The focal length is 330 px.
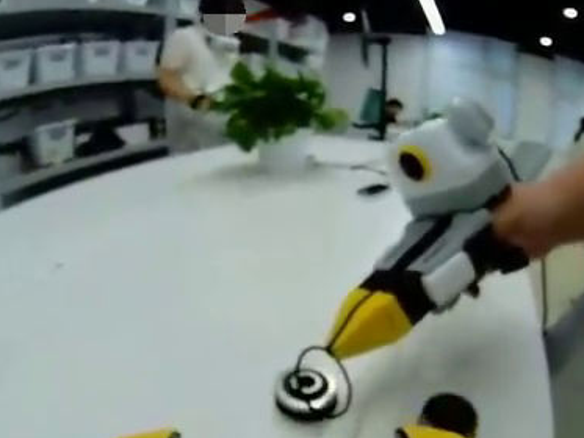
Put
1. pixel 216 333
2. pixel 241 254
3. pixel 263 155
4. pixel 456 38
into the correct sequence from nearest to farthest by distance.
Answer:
1. pixel 216 333
2. pixel 241 254
3. pixel 263 155
4. pixel 456 38

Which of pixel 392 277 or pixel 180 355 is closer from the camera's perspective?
pixel 392 277

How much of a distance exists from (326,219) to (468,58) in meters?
5.111

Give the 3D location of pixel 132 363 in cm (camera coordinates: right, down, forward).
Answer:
(-13.0, 11.3, 22.8)

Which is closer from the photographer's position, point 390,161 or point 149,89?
point 390,161

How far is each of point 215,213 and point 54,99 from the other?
91.53 inches

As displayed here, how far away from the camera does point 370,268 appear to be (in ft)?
1.305

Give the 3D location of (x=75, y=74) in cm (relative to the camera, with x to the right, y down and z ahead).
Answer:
(-136.9, -102.2, 170.2)

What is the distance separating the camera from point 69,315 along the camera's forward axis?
28.2 cm

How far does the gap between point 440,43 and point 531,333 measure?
212.70 inches

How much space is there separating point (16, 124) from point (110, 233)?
2225 mm

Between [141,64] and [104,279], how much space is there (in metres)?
2.232

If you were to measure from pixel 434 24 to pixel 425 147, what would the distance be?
5390mm

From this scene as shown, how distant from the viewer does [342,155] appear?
125.9 centimetres

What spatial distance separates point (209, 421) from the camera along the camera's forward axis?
18.4 cm

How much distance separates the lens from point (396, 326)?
0.181 m

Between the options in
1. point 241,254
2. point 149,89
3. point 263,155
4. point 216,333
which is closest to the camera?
point 216,333

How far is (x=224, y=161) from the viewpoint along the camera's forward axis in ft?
3.673

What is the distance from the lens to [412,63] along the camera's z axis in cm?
463.5

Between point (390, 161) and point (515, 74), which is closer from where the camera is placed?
point (390, 161)

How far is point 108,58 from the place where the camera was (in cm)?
181.3

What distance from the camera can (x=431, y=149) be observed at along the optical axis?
208 millimetres

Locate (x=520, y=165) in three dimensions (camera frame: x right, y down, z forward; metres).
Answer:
(0.677, -0.194, 0.823)
